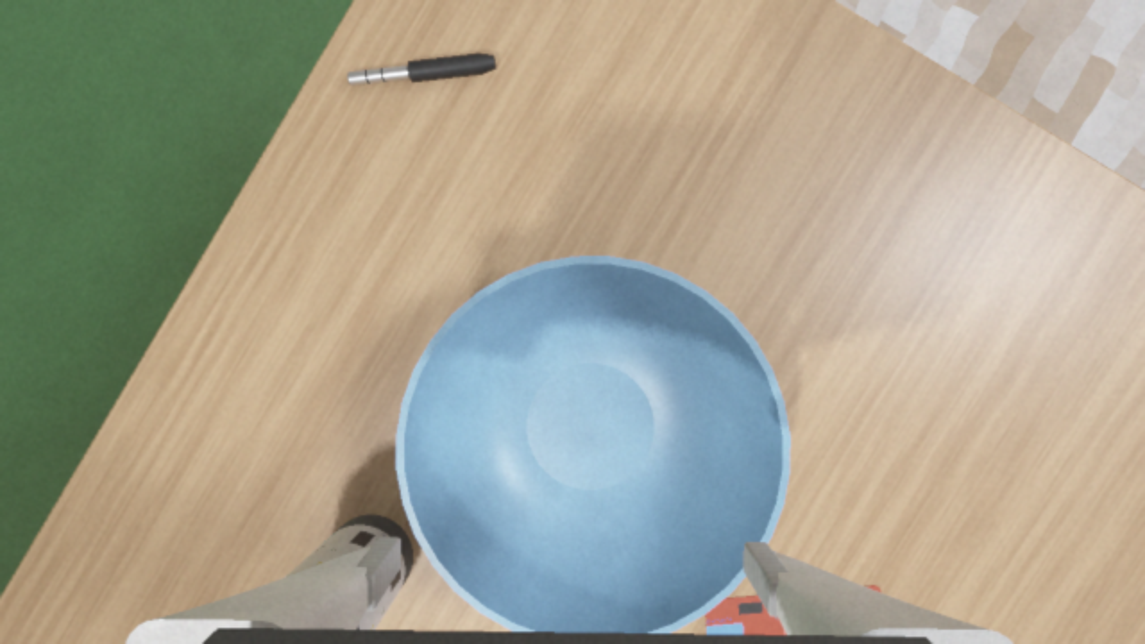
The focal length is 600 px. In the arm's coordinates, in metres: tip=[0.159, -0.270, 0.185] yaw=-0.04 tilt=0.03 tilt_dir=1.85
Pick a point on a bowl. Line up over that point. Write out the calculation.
Bowl: pixel (593, 449)
Where the gripper would land: (575, 452)
Gap right in the image ~ 0.008 m
Gap up in the image ~ 0.001 m
Image right, in the arm's axes = (cos(yaw), sin(yaw)) = (cos(-0.04), sin(-0.04)) = (0.999, -0.040)
Image up, in the arm's axes = (-sin(yaw), cos(yaw)) = (0.040, 0.999)
Move = gap right * image right + gap up * image up = 0.008 * (0.999, -0.040) + 0.001 * (0.040, 0.999) = (0.008, 0.001) m
Target = tip + move = (0.159, -0.270) + (0.008, 0.001) = (0.167, -0.269) m
Length of the move = sqrt(0.008**2 + 0.001**2) = 0.008 m
Lined up before moving (within 0.02 m)? 0.008 < 0.02, so yes
